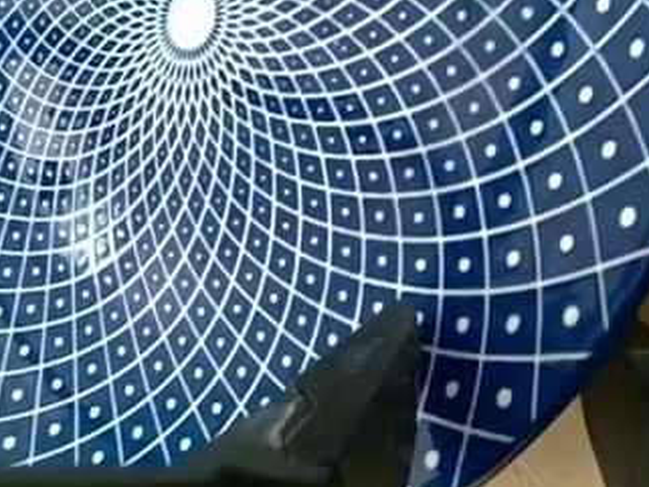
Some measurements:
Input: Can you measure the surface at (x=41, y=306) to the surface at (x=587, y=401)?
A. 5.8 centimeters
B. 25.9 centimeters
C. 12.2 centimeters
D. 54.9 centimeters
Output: C.
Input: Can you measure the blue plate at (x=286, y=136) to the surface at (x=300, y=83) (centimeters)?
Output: 1.1 centimeters.
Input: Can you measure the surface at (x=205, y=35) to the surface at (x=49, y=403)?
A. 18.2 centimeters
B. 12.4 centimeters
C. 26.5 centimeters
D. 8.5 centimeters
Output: D.
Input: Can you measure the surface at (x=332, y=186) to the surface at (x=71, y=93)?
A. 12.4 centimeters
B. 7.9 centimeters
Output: B.
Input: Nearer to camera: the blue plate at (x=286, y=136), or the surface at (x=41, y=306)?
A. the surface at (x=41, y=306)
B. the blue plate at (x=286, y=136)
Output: B.
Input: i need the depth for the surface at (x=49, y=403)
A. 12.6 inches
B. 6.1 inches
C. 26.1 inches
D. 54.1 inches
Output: B.
